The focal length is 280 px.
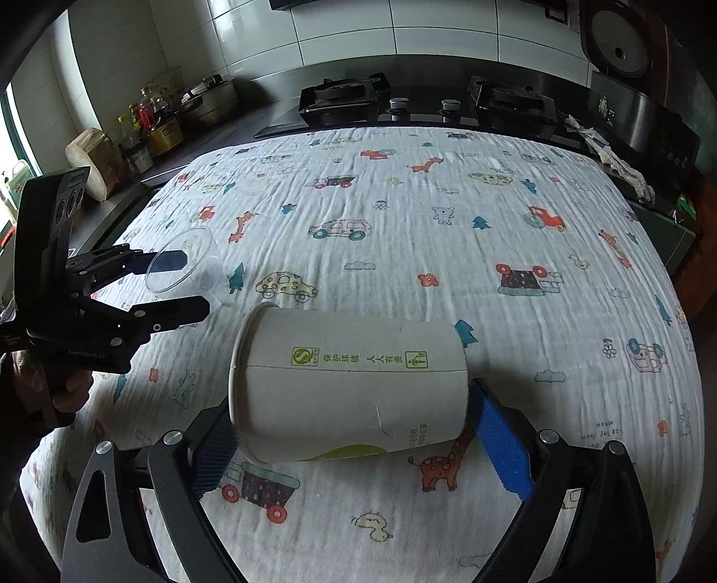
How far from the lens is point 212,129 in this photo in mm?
720

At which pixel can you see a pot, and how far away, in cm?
(210, 104), 65.9 cm

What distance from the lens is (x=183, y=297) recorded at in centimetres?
14.9

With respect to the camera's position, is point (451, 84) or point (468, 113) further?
point (451, 84)

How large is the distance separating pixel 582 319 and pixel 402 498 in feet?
0.52

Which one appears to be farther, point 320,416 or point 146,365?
point 146,365

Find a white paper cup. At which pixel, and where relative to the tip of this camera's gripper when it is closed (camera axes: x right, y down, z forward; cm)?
[347, 386], offset (-0.4, -1.0, -4.1)

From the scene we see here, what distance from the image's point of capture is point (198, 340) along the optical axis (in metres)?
0.18

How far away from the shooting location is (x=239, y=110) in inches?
31.14

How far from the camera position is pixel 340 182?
0.28 meters

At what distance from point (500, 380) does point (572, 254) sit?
0.447ft

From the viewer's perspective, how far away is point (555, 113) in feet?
1.28

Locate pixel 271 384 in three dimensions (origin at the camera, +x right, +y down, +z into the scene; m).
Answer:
(-0.029, 0.026, 0.087)

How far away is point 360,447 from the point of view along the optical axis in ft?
0.30

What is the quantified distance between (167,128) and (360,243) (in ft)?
3.05

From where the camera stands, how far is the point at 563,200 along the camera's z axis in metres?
0.22

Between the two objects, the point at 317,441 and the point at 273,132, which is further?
the point at 273,132

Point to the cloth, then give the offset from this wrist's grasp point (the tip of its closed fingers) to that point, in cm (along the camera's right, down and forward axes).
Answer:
[448, 233], offset (7.0, -9.3, 7.4)

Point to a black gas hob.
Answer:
(426, 103)

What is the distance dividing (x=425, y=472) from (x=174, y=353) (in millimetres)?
190

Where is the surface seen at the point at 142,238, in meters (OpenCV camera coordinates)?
(-0.317, -0.099, 0.306)
